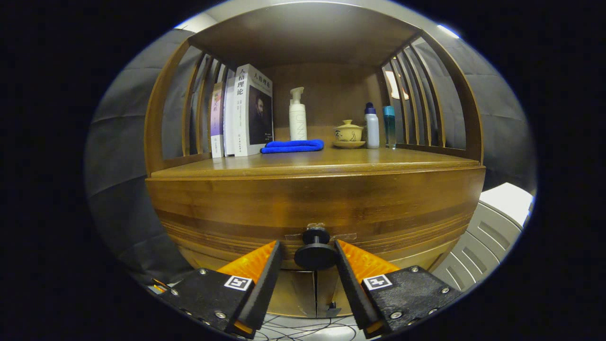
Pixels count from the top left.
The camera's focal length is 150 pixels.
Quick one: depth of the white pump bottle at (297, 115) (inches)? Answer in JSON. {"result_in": 14.2}
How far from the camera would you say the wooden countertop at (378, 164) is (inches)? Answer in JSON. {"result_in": 5.4}
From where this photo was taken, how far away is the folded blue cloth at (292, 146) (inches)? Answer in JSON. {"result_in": 13.1}
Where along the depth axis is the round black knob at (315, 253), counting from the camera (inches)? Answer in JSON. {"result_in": 4.2}
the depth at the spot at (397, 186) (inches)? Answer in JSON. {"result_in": 5.1}
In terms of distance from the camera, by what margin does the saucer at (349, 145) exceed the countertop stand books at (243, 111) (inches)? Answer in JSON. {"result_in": 2.9}
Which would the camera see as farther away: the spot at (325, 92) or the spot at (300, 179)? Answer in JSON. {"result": "spot at (325, 92)"}
